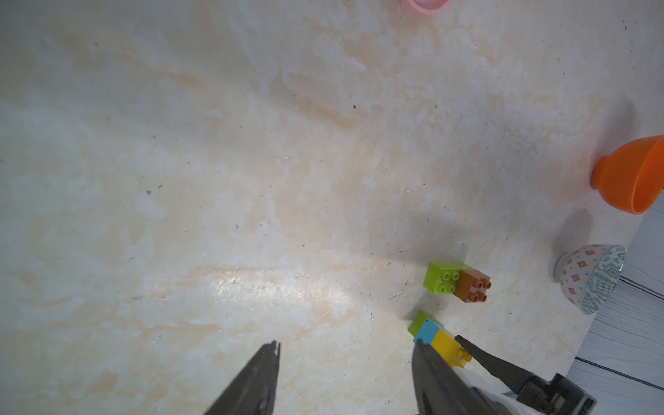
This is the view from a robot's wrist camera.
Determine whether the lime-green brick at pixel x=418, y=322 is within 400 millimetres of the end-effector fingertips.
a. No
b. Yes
b.
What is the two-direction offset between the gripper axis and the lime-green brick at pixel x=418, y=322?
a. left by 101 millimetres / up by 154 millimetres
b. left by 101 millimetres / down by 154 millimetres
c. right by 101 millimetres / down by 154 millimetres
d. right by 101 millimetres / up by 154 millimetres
c.
